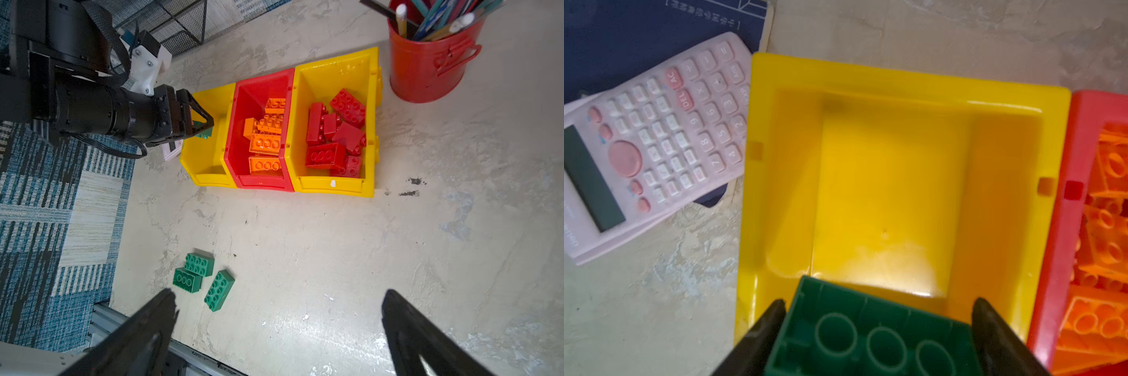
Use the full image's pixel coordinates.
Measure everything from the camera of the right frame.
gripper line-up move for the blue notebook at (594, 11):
17.9cm to the left, then 9.1cm up
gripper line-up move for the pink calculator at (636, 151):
14.5cm to the left, then 1.9cm up
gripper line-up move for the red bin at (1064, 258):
7.5cm to the right, then 0.7cm up
